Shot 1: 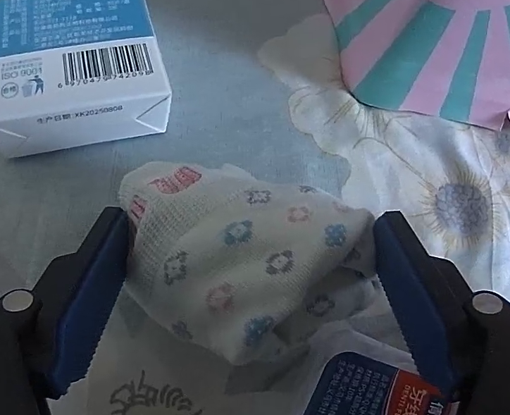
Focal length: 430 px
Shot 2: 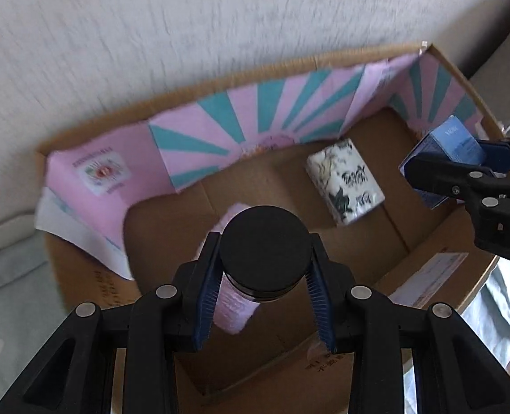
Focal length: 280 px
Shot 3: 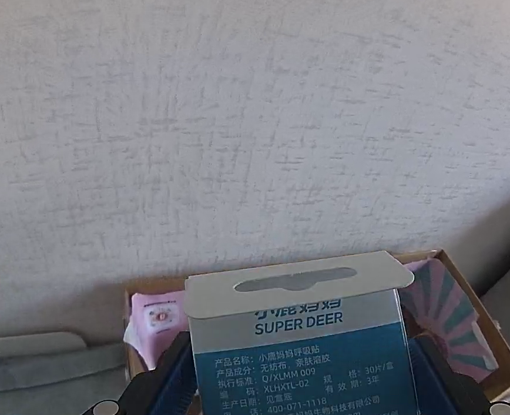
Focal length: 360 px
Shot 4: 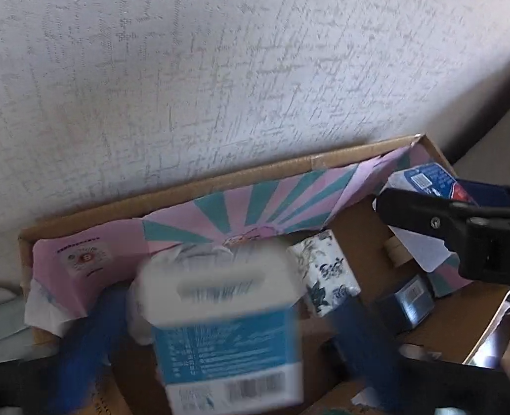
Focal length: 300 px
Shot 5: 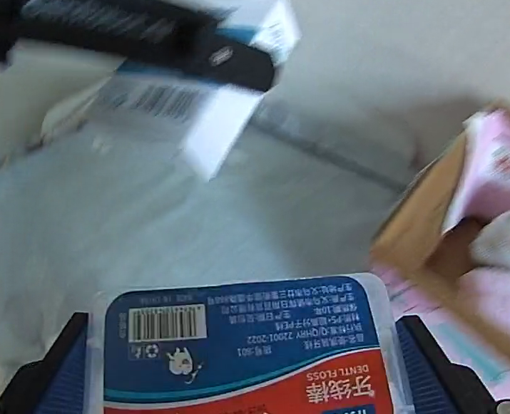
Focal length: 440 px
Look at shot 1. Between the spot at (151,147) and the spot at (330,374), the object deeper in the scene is the spot at (151,147).
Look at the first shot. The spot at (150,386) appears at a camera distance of 4.7 in.
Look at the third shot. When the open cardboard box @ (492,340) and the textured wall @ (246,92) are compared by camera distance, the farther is the open cardboard box.
